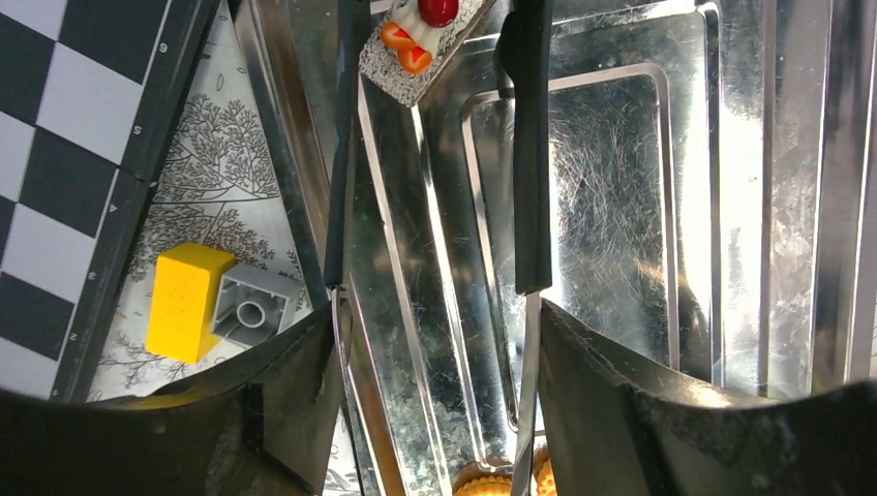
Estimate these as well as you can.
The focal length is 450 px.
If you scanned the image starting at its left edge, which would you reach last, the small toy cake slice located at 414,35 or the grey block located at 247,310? the small toy cake slice
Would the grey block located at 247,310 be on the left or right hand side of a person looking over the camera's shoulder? left
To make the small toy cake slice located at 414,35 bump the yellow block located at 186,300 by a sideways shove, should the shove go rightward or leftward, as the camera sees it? leftward
